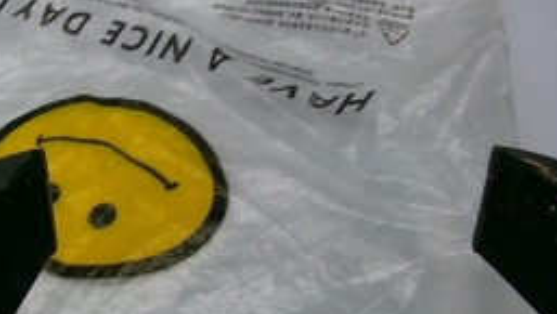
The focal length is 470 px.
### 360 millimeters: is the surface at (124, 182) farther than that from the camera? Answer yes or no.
no

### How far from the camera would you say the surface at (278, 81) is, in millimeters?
That's 228 millimeters.

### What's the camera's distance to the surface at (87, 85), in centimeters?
Estimated at 23.0 centimeters.

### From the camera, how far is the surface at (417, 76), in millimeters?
Close to 226 millimeters.

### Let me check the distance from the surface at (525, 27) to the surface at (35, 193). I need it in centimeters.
27.0 centimeters

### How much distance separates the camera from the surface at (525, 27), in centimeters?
Its depth is about 27.2 centimeters.

